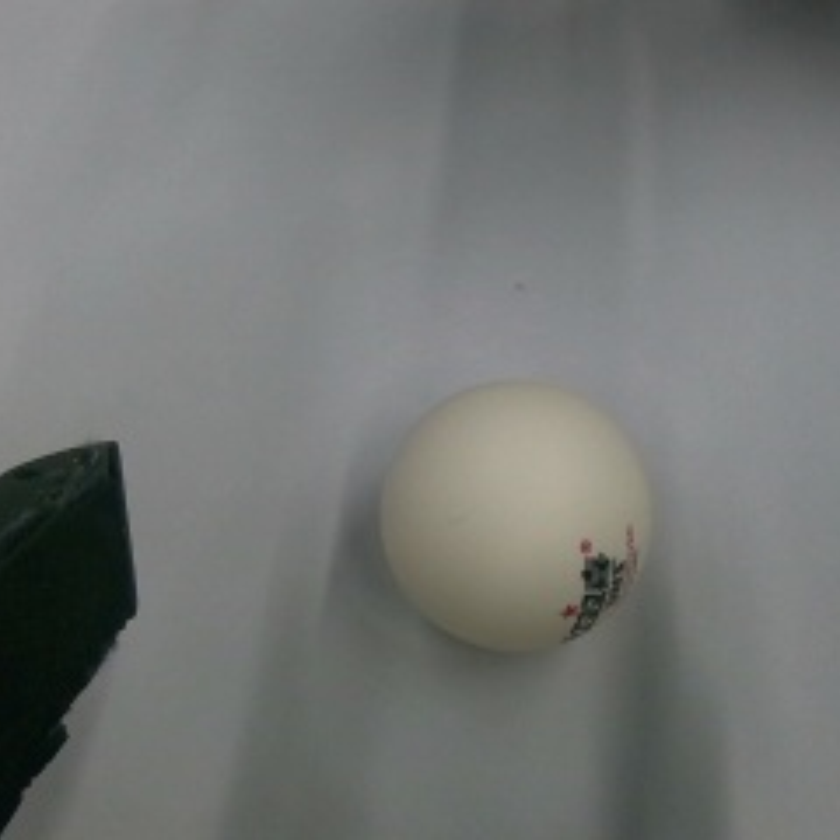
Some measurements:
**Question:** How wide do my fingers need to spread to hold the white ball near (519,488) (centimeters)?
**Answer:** About 3.7 cm.

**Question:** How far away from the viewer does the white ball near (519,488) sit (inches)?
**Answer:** 3.9 in.

